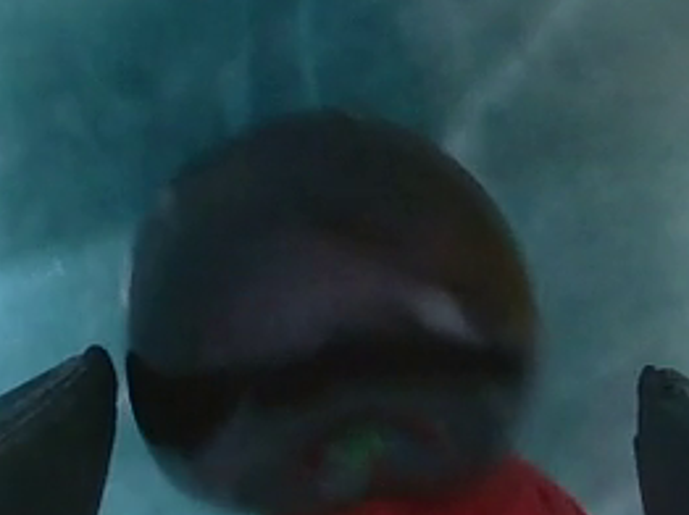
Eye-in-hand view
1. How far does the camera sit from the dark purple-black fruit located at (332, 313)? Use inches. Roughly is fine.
About 5 inches
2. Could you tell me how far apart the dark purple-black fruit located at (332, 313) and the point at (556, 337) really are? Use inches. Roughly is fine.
About 4 inches
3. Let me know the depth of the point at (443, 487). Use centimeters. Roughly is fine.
About 16 centimeters
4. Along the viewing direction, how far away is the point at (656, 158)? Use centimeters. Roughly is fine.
About 20 centimeters
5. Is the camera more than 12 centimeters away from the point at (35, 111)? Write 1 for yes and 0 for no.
1
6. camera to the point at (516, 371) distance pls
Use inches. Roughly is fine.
About 6 inches
